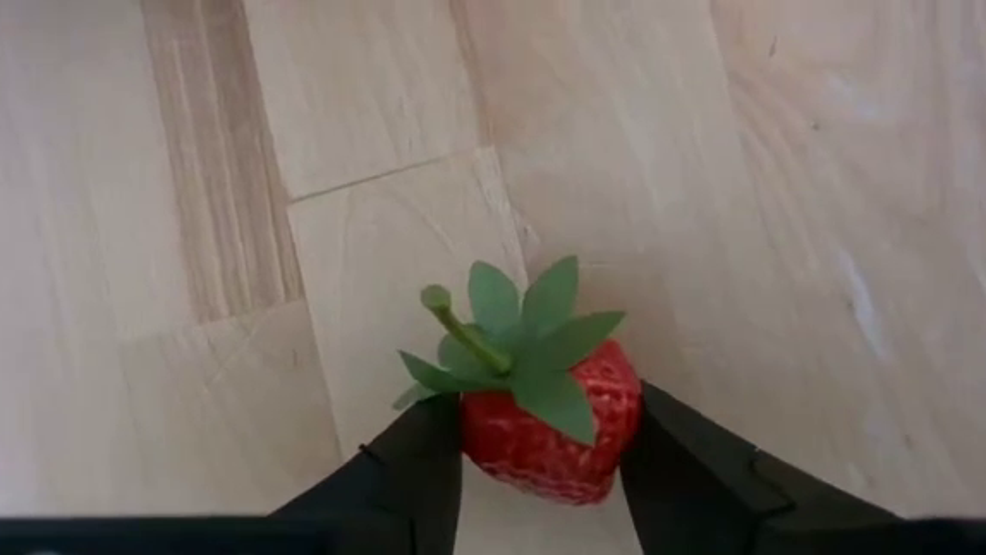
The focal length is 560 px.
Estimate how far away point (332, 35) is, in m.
0.117
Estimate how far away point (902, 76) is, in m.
0.099
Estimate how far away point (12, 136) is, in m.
0.128
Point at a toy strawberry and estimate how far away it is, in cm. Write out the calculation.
Pixel: (535, 366)
Edge pixels: (489, 472), (565, 258)
Size in pixels = √((565 - 489)² + (472 - 258)²) = 227 px
Real size ≈ 4.2 cm
Distance from the camera = focal length · real size / size in pixels = 560 · 4.2 / 227 = 10.4 cm
